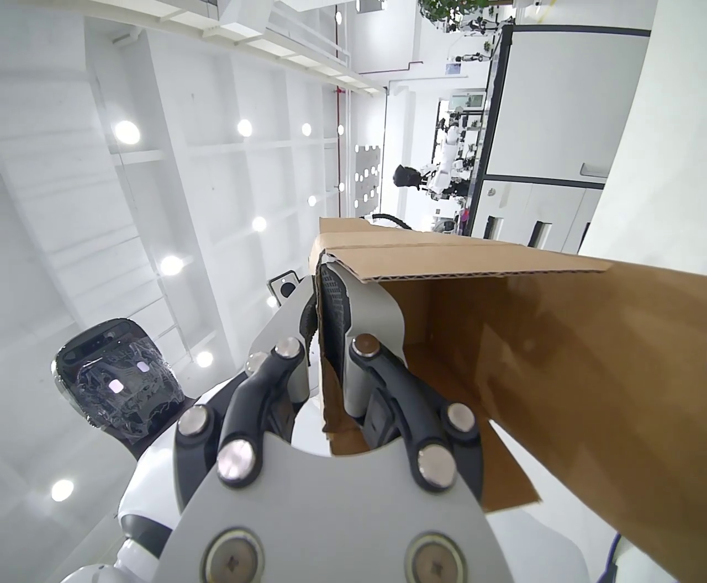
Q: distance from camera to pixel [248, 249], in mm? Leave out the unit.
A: 5429
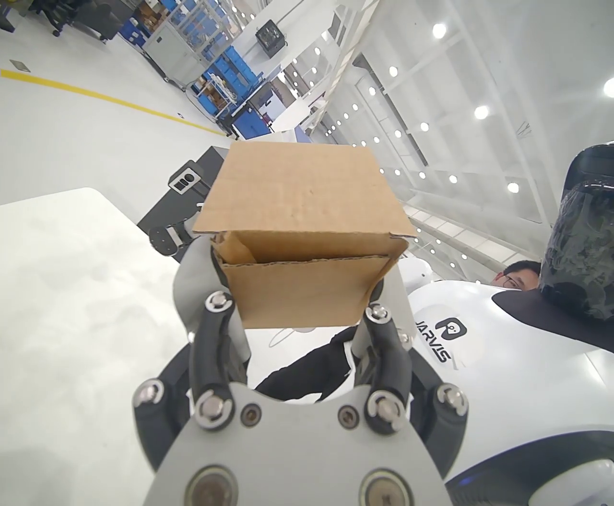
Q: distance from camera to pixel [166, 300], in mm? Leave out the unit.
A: 632
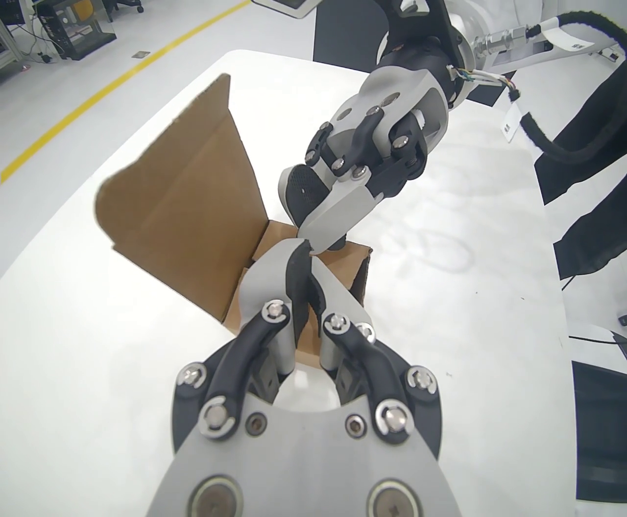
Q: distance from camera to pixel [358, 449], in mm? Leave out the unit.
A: 53
